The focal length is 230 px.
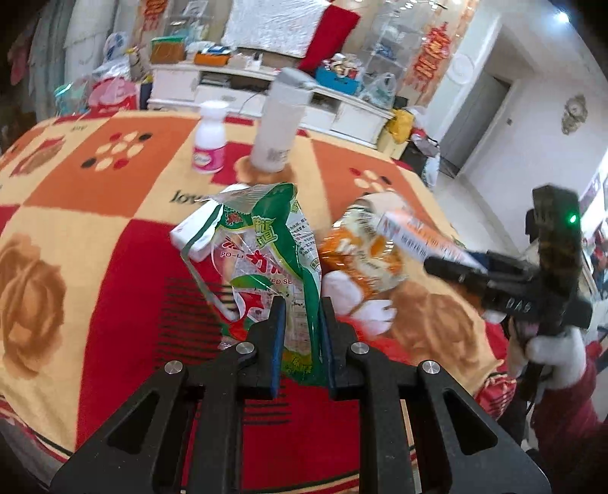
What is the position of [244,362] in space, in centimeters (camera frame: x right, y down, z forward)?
(-1.9, 3.8, 7.0)

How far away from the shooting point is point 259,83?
1495 mm

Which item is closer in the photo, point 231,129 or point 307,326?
point 307,326

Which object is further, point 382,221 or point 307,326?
point 382,221

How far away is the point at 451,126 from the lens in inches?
120.67

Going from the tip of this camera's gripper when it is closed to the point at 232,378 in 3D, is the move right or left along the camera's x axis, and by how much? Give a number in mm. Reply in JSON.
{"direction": "left", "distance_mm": 21}

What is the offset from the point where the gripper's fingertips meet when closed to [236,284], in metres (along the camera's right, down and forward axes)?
(-0.040, -0.012, 0.010)

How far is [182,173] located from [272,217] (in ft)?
0.867

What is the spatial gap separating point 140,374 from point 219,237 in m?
0.137

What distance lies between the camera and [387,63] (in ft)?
4.289

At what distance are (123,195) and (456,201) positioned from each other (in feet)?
9.094

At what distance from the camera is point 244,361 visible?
70 millimetres

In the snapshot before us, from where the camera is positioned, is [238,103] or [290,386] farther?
[238,103]

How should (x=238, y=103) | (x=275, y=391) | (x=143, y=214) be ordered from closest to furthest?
1. (x=275, y=391)
2. (x=143, y=214)
3. (x=238, y=103)

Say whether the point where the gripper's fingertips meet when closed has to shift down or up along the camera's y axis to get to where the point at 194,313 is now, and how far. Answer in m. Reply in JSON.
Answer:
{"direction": "down", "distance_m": 0.024}

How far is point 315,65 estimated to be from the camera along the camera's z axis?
4.755 feet

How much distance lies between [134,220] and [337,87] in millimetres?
1705

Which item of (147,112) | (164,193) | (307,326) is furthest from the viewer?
(147,112)

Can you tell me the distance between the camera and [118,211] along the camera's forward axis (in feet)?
0.746

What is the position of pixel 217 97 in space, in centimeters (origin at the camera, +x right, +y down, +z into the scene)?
(-61.7, -111.8, 139.0)

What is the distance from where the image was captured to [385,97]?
55.72 inches

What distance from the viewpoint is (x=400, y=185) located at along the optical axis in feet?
1.688

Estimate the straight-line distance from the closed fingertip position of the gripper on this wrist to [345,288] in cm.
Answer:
9.6

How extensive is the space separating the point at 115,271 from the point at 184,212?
114mm

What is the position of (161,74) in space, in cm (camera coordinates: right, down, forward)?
(-103.7, -129.3, 113.9)

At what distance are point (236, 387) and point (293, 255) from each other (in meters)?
0.071

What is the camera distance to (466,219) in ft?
6.381
